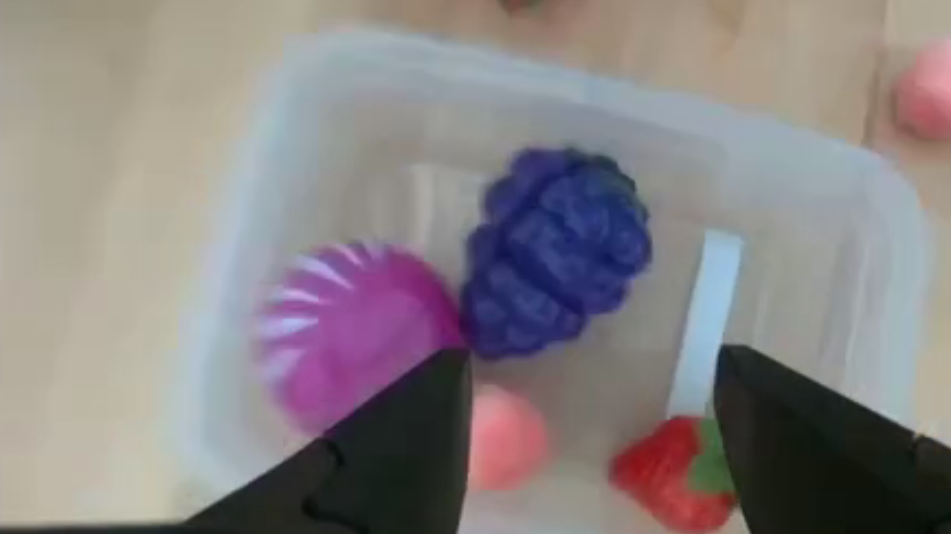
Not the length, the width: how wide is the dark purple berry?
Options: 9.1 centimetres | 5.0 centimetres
5.0 centimetres
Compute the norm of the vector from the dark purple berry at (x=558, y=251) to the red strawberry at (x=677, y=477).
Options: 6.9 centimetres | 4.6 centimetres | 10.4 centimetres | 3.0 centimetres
6.9 centimetres
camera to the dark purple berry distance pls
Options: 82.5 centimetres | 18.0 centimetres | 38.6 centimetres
18.0 centimetres
